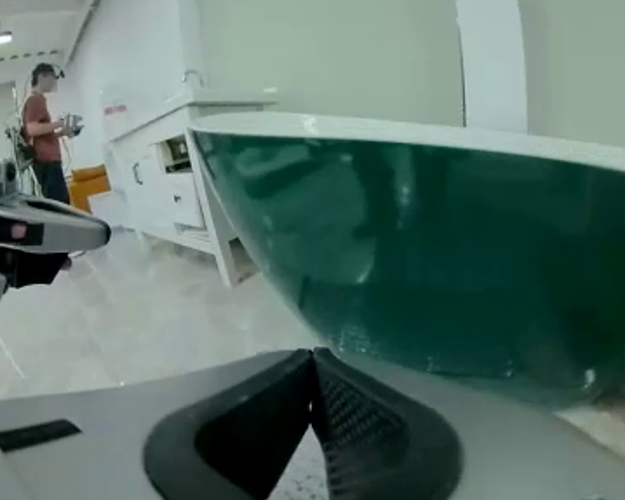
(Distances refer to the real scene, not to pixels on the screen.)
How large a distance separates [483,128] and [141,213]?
170.9 cm

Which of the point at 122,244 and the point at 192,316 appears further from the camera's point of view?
the point at 122,244

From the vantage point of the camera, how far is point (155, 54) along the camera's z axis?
147.0cm

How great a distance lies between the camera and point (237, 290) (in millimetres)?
1087

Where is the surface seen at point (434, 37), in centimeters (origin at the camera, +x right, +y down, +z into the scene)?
(46.7, -80.2, 75.9)

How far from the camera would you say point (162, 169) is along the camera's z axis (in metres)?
1.07

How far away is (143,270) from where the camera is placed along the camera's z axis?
1369 millimetres

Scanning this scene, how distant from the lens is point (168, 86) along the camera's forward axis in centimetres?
151.9

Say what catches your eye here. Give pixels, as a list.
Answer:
- person [42,121]

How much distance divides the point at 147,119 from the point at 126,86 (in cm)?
153.3

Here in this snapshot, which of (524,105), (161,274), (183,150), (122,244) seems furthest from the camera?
(122,244)

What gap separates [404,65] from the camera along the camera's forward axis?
87.3 cm

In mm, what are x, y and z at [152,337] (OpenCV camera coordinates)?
(-572, 322, 856)

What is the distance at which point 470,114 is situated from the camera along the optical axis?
0.75m

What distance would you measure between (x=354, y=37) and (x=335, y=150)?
3.271 feet

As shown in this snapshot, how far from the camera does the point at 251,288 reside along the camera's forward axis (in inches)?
42.74

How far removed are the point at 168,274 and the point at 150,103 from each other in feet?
4.80

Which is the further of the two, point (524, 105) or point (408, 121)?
point (408, 121)
